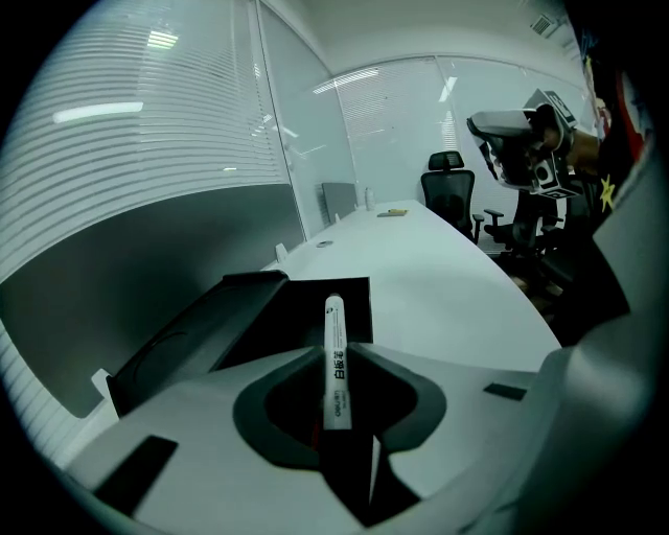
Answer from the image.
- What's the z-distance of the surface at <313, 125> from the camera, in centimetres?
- The camera is 75.3 cm from the surface at <313, 125>.
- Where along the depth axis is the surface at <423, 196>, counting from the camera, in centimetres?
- About 143.9 cm.
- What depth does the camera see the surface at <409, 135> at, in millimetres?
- The surface at <409, 135> sits about 1219 mm away.
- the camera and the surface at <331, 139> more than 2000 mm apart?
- No
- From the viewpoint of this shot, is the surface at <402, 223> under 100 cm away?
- Yes
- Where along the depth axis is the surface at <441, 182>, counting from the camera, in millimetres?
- Its depth is about 1226 mm.
